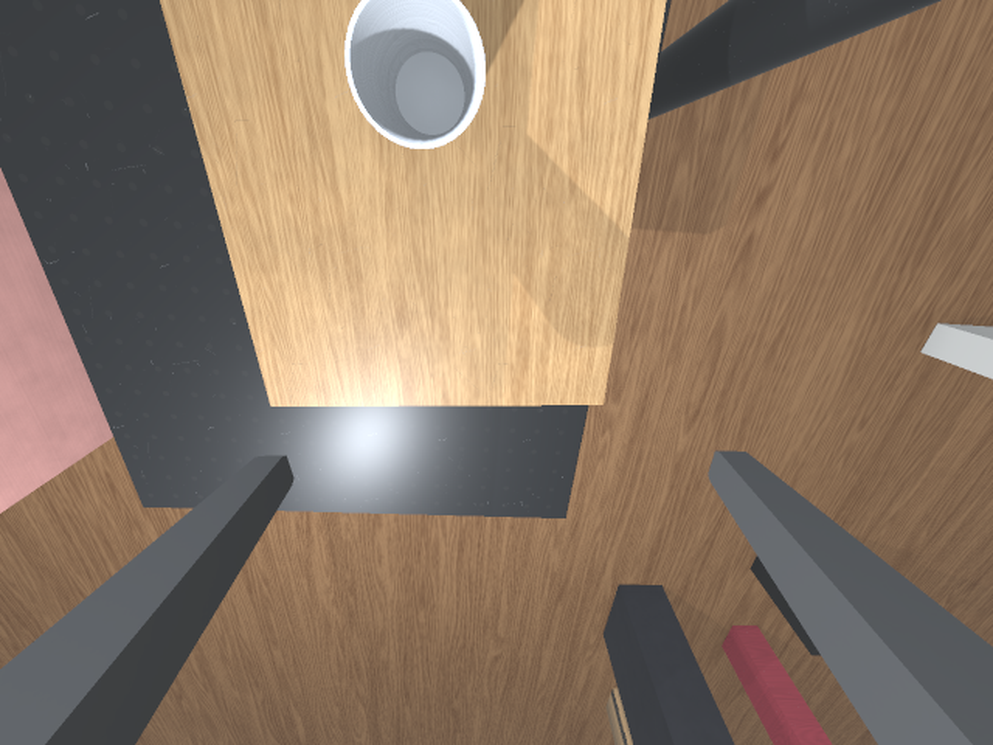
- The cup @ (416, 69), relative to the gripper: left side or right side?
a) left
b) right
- a
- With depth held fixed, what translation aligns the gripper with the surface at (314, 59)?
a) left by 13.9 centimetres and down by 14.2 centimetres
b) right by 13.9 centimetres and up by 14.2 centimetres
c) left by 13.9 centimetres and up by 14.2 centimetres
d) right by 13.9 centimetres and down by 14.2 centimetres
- c
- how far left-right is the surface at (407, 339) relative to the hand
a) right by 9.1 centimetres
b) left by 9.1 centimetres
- b
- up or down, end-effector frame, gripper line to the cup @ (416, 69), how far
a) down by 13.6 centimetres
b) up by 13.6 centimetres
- b
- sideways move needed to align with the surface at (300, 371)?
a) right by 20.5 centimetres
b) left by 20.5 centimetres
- b
